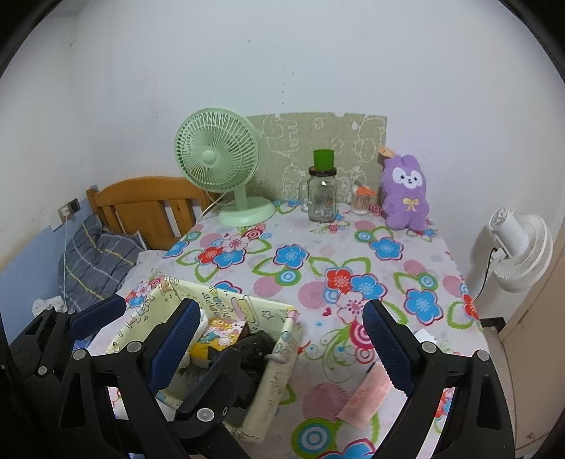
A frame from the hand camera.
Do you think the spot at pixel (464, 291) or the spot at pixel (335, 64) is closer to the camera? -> Should be the spot at pixel (464, 291).
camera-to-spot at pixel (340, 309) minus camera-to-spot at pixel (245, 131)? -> Roughly -9.1 centimetres.
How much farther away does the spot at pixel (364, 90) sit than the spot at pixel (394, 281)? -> Roughly 9.6 centimetres farther from the camera.
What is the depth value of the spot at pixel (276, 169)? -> Around 67.5 centimetres.
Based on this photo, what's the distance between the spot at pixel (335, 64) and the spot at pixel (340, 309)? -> Approximately 61.7 centimetres.
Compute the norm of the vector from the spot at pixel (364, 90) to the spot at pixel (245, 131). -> 36.2 centimetres or so.
